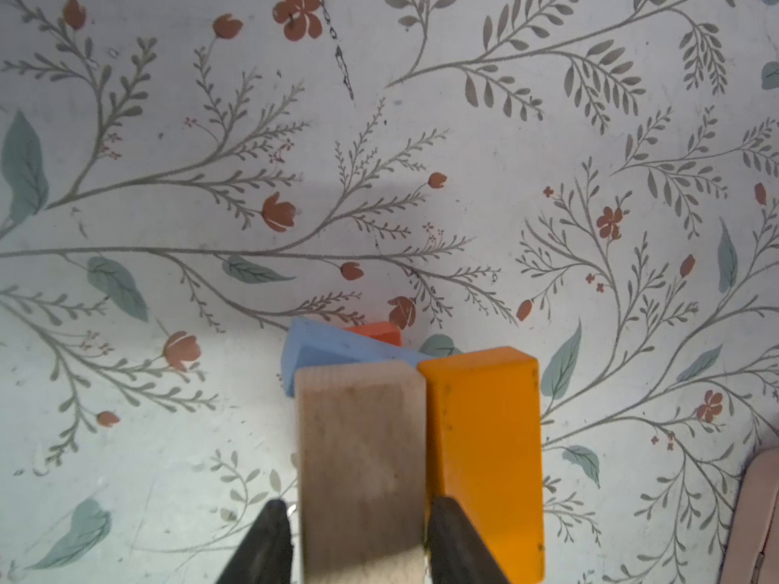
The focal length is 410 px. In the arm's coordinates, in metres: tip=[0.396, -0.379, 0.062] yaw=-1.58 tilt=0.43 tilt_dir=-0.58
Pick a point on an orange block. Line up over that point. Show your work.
Orange block: pixel (482, 387)
Spot straight below the gripper: (360, 522)
Error right in the image ≈ 0.031 m
Error up in the image ≈ 0.027 m
Image right, in the arm's axes = (cos(yaw), sin(yaw)) = (cos(-1.58), sin(-1.58)) = (-0.009, -1.000)
Image up, in the arm's axes = (-sin(yaw), cos(yaw)) = (1.000, -0.009)
Move = error right × image right + error up × image up = 0.031 × (-0.009, -1.000) + 0.027 × (1.000, -0.009) = (0.027, -0.031) m
Goal = tip + move = (0.396, -0.379) + (0.027, -0.031) = (0.423, -0.410) m
Distance to move = √(0.027² + (-0.031)²) = 0.041 m
Already lined up (within 0.02 m)? 0.041 ≥ 0.02, so no
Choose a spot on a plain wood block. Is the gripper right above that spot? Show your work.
Plain wood block: pixel (360, 402)
Spot straight below the gripper: (360, 522)
Error right in the image ≈ 0.000 m
Error up in the image ≈ 0.027 m
Image right, in the arm's axes = (cos(yaw), sin(yaw)) = (cos(-1.58), sin(-1.58)) = (-0.009, -1.000)
Image up, in the arm's axes = (-sin(yaw), cos(yaw)) = (1.000, -0.009)
Move = error right × image right + error up × image up = 0.000 × (-0.009, -1.000) + 0.027 × (1.000, -0.009) = (0.027, 0.000) m
Goal = tip + move = (0.396, -0.379) + (0.027, 0.000) = (0.423, -0.379) m
Distance to move = √(0.027² + 0.000²) = 0.027 m
Lined up (within 0.02 m)? 0.027 ≥ 0.02, so no
